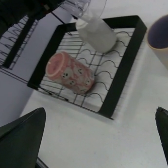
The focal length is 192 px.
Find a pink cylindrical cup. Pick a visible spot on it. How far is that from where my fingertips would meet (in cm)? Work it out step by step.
Where the fingertips would meet: at (99, 106), depth ≈ 14.9 cm
Pink cylindrical cup: at (71, 72), depth ≈ 50.6 cm
Forward = object depth - fingertip depth = 50.6 - 14.9 = 35.7 cm
Right of the fingertips ≈ -7.9 cm
Down from the fingertips ≈ -4.8 cm
Total distance = sqrt(forward^2 + right^2 + down^2) = sqrt(35.7^2 + (-7.9)^2 + (-4.8)^2) = 36.9 cm
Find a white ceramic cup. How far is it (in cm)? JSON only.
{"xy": [95, 32], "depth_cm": 53.1}
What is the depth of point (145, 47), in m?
0.539
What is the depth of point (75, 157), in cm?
52.8
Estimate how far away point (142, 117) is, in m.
0.456
